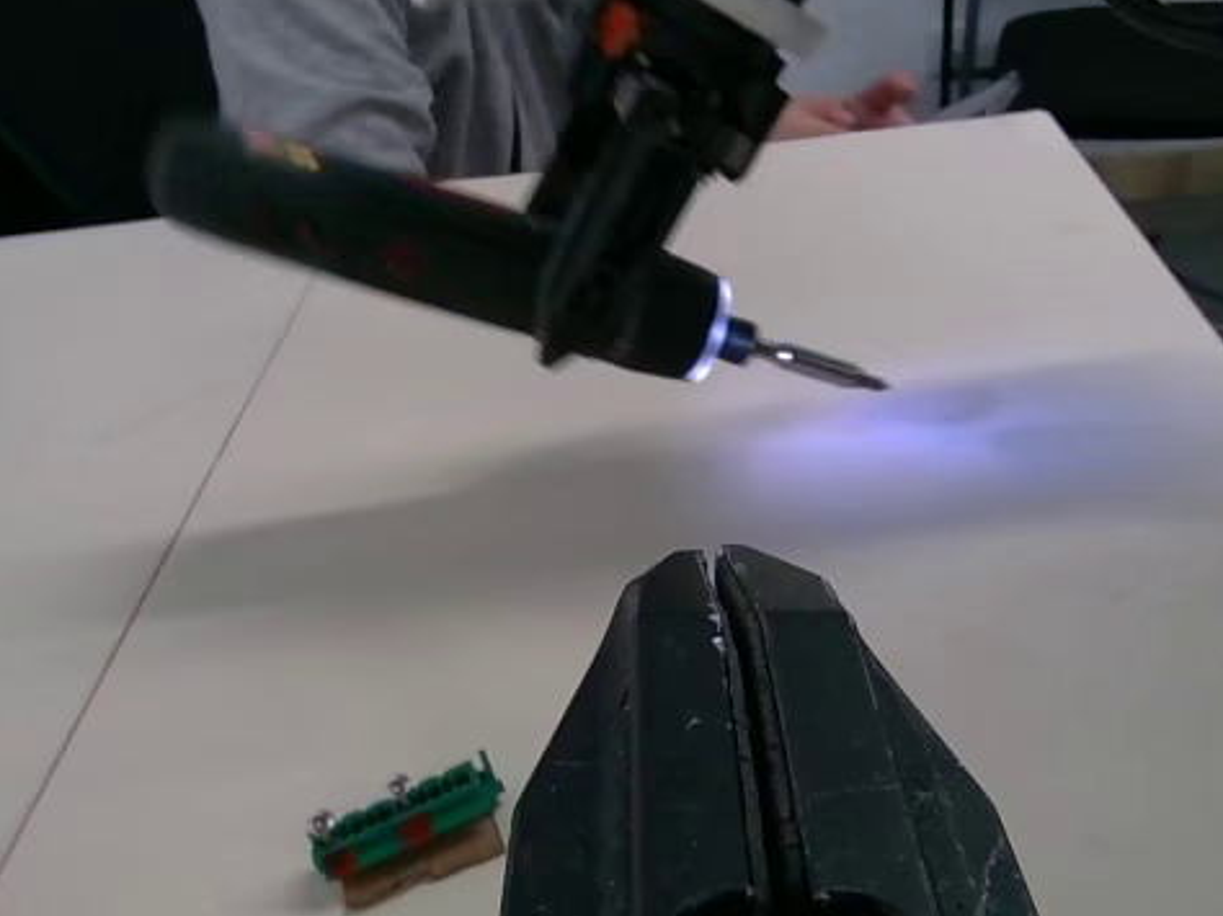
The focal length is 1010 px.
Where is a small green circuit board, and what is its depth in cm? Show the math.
Location: (439, 806)
Opposite edges: (313, 862), (499, 780)
Span in pixels = sqrt((499 - 313)^2 + (862 - 780)^2) = 203 px
Real span ≈ 4.8 cm
Depth = focal length * real span / span in pixels = 1010 * 4.8 / 203 = 23.9 cm
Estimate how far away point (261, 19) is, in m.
0.726
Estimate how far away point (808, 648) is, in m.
0.074
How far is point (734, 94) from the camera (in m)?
0.255
